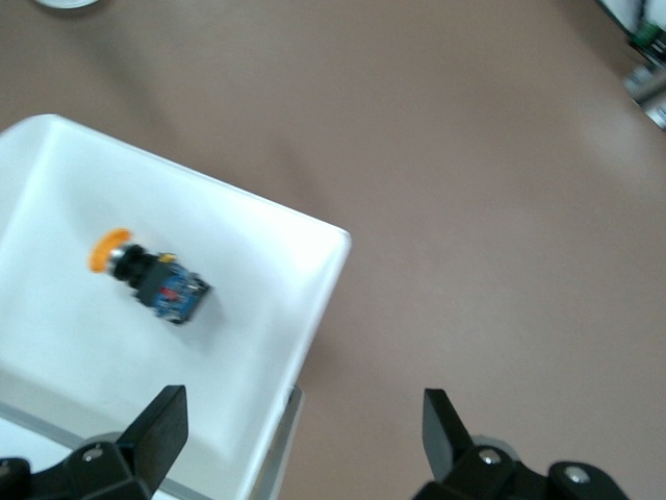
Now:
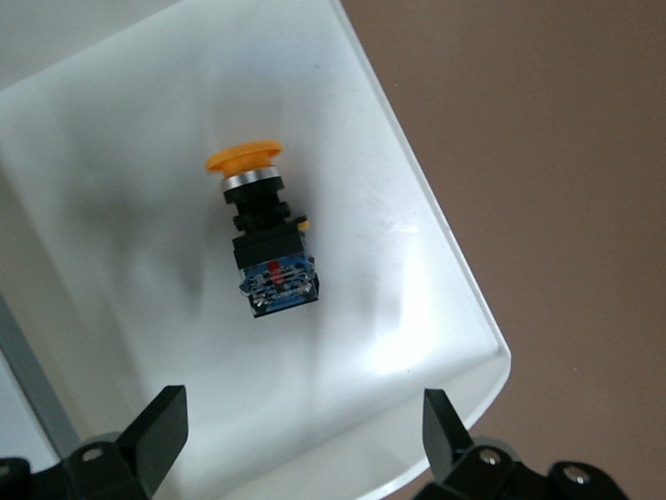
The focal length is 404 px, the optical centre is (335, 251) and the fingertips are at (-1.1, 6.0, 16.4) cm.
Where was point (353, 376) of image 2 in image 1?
[274, 318]
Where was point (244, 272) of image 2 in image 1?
[152, 307]
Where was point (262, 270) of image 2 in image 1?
[160, 298]
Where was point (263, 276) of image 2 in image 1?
[164, 300]
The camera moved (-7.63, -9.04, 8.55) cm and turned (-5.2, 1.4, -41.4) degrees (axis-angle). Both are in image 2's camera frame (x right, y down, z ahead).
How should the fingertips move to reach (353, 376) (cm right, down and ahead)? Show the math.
Same point in image 1: (274, 318)
Lens distortion: small
With the camera's turn undone = (274, 318) rotated by (5.2, -1.4, 41.4) degrees = (249, 224)
Shift in y = 224 − 376 = -152 px
Pixels from centre = 224 − 251 = -27 px
Depth = (focal length × move down − pixels from centre × move ahead) ÷ shift = (404 × (-9.04) − (-27) × 8.55) ÷ (-152) = (-3652.16 − (-230.85)) ÷ (-152) = -3421.31 ÷ (-152) = 22.5 cm
Right of the camera = (x − centre x) × depth ÷ focal length = (353 − 335) × 22.5 ÷ 404 = 1.0 cm
Down from the camera = (y − centre y) × depth ÷ focal length = (376 − 251) × 22.5 ÷ 404 = 7.0 cm
From the fingertips = (right, down, depth) − fingertips = (1.0, 7.0, 22.5) − (-1.1, 6.0, 16.4) = (2.1, 1.0, 6.1) cm
Between the fingers? no
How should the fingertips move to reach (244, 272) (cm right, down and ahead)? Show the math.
Same point in image 1: (152, 307)
Lens distortion: small
With the camera's turn undone = (152, 307) rotated by (5.2, -1.4, 41.4) degrees = (161, 133)
Shift in y = 133 − 272 = -139 px
Pixels from centre = 133 − 251 = -118 px
Depth = (focal length × move down − pixels from centre × move ahead) ÷ shift = (404 × (-9.04) − (-118) × 8.55) ÷ (-139) = (-3652.16 − (-1008.9)) ÷ (-139) = -2643.26 ÷ (-139) = 19.0 cm
Right of the camera = (x − centre x) × depth ÷ focal length = (244 − 335) × 19.0 ÷ 404 = -4.3 cm
Down from the camera = (y − centre y) × depth ÷ focal length = (272 − 251) × 19.0 ÷ 404 = 1.0 cm
From the fingertips = (right, down, depth) − fingertips = (-4.3, 1.0, 19.0) − (-1.1, 6.0, 16.4) = (-3.2, -5.0, 2.6) cm
Between the fingers? no
